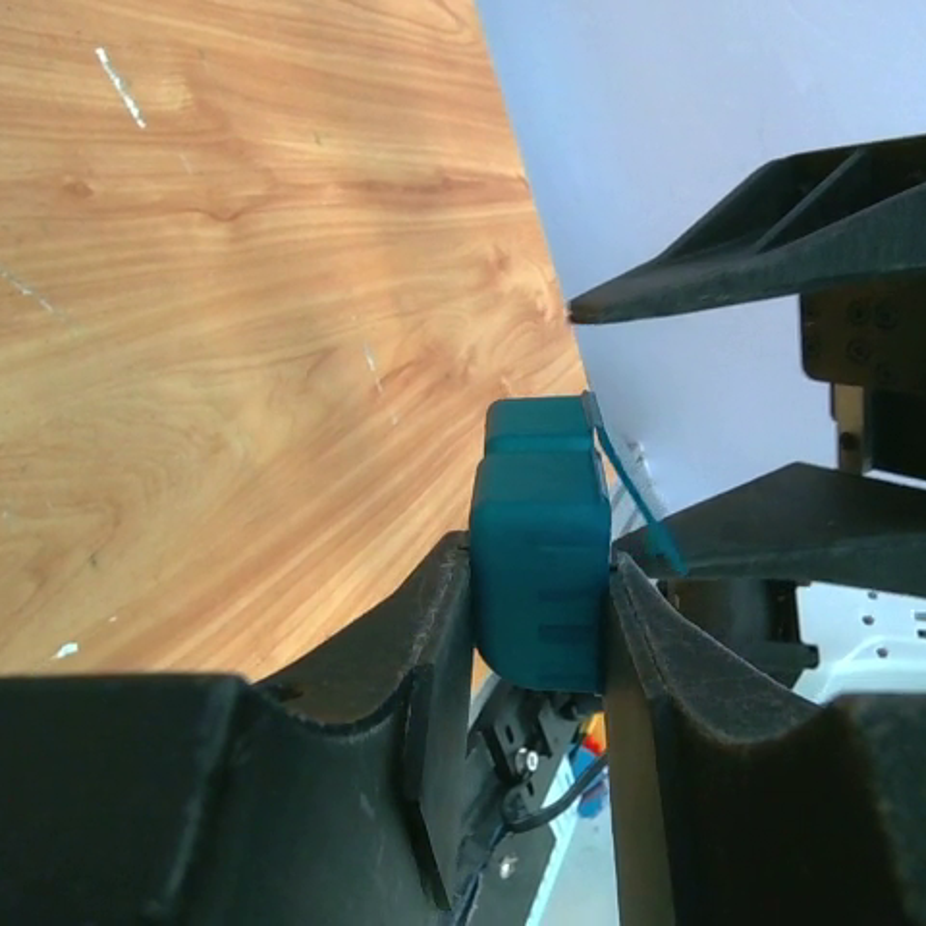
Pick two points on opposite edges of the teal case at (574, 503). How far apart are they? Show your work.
Actual size ≈ 6.0 cm
Opposite edges: (568, 395), (586, 694)
Size in pixels = √((586 − 568)² + (694 − 395)²) = 300 px
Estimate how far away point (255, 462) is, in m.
0.281
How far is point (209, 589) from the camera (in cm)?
25.1
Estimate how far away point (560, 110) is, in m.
0.661
